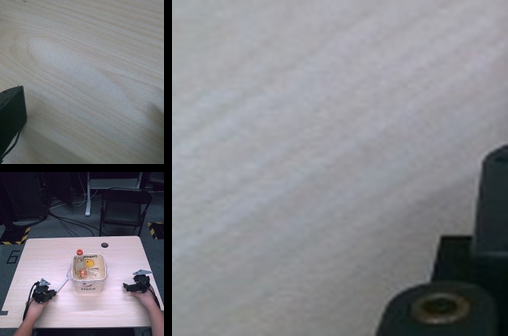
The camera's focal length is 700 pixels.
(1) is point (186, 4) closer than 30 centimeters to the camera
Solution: Yes.
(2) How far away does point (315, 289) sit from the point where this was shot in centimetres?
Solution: Approximately 11.8 centimeters.
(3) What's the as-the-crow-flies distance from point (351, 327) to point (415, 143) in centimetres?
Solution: It's about 3.3 centimeters.
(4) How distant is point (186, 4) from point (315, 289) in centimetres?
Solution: I'd say 6.0 centimeters.
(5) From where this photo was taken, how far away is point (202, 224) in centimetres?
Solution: I'd say 12.5 centimeters.
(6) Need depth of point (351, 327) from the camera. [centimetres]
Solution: 11.5 centimeters or so.
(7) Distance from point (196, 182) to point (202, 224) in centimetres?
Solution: That's roughly 0.8 centimeters.
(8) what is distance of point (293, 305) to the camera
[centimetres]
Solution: Point (293, 305) sits about 11.7 centimeters away.
